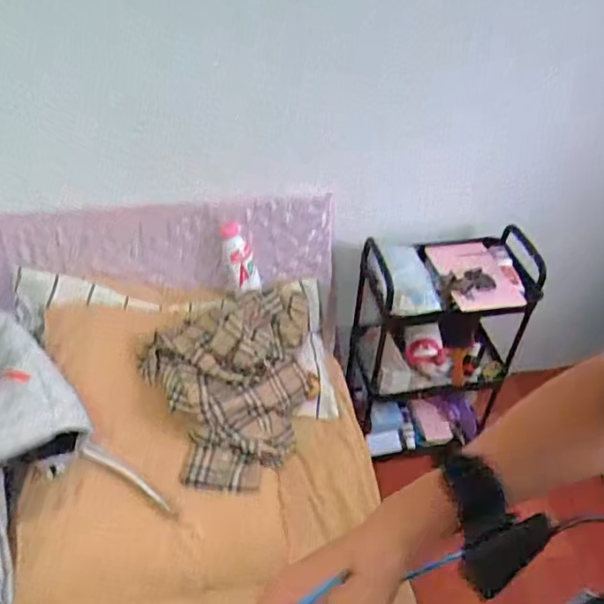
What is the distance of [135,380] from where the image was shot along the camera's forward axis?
119.1 centimetres

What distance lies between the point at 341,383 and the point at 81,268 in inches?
23.44

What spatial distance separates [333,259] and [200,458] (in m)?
0.480

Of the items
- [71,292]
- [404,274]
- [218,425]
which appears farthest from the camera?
[404,274]

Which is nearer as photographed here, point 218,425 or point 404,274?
point 218,425

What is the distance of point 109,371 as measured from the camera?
3.899 ft

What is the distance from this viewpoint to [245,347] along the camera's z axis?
1072 mm

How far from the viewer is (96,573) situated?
928mm

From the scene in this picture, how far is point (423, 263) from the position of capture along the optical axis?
1.289m

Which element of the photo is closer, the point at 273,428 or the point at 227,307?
the point at 273,428

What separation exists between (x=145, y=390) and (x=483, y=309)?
2.310 ft

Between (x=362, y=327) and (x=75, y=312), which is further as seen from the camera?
(x=362, y=327)

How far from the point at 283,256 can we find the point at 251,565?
0.607 metres

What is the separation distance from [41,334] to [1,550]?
1.397ft

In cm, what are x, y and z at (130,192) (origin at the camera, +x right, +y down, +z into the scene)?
(-33.6, -21.5, 114.6)

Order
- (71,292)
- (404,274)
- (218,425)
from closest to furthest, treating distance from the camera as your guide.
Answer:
(218,425) < (71,292) < (404,274)

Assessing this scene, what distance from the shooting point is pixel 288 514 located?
1042mm

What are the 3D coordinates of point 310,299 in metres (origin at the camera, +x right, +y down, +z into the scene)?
(0.018, -0.005, 1.273)

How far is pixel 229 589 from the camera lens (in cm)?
96.2

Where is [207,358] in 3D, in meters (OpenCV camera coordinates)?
(-0.171, 0.102, 1.067)

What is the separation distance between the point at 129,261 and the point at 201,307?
177 millimetres

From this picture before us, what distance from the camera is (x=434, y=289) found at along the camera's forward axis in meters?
1.196

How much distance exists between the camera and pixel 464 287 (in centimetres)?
119.4
